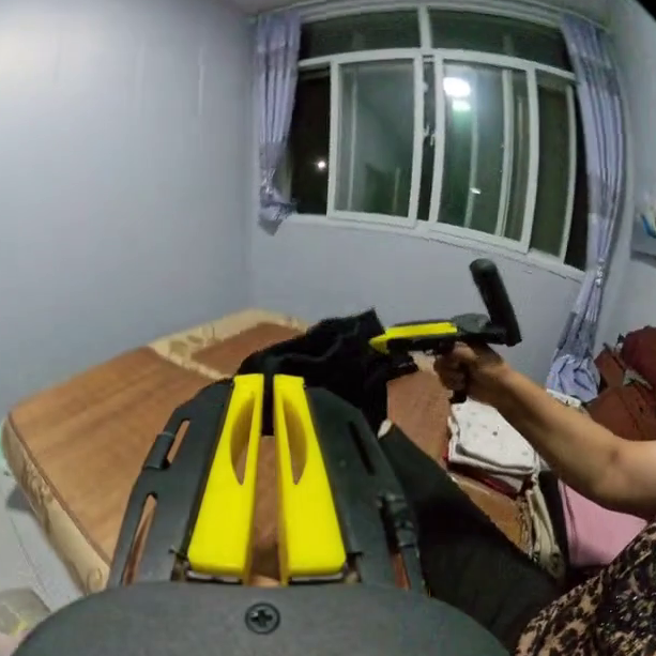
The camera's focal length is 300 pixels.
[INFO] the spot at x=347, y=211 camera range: 2.96 m.
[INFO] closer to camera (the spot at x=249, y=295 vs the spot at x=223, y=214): The spot at x=223, y=214.
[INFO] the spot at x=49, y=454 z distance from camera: 0.73 m.
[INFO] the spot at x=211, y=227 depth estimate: 2.78 m.
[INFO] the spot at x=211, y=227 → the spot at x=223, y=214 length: 0.22 m.
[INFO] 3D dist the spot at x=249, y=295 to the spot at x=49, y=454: 2.95 m.
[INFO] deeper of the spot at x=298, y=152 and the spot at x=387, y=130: The spot at x=298, y=152.
